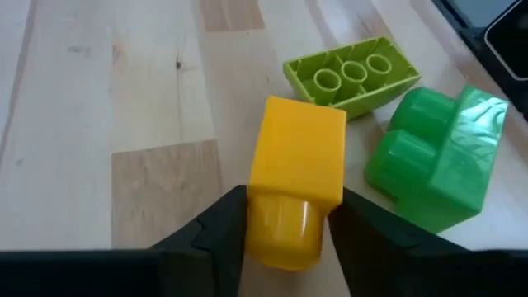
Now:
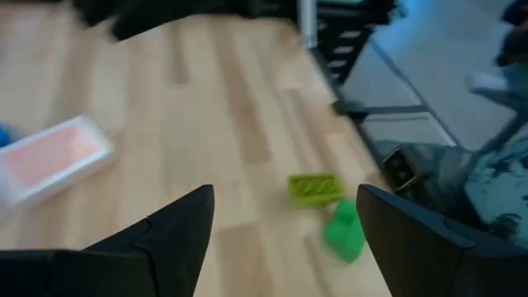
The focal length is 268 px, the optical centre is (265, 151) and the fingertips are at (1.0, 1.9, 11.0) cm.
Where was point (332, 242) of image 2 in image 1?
[381, 183]
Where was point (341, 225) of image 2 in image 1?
[412, 141]
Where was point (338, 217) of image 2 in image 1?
[403, 127]
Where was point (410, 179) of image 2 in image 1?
out of view
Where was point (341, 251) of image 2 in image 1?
[411, 201]
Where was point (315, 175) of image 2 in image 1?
[348, 44]
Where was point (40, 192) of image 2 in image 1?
out of view
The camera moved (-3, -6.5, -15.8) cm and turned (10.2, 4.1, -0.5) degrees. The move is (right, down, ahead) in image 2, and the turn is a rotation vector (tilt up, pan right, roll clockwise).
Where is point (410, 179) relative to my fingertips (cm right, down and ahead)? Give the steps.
In image 1: out of view, so can't triangulate
Depth by eye ≈ 32.0 cm
Right of the camera = (x − centre x) × depth / focal length = (410 − 265) × 32.0 / 268 = 17.3 cm
Down from the camera = (y − centre y) × depth / focal length = (179 − 151) × 32.0 / 268 = 3.3 cm
From the fingertips = (right, down, depth) − fingertips = (17.3, 3.3, 32.0) − (1.0, 1.9, 11.0) = (16.3, 1.4, 21.0) cm
Between the fingers? no
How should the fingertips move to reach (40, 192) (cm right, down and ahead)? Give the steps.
In image 1: out of view, so can't triangulate
Depth by eye ≈ 24.9 cm
Right of the camera ≈ -21.3 cm
Down from the camera ≈ 3.9 cm
From the fingertips = (right, down, depth) − fingertips = (-21.3, 3.9, 24.9) − (1.0, 1.9, 11.0) = (-22.3, 2.0, 13.9) cm
Between the fingers? no
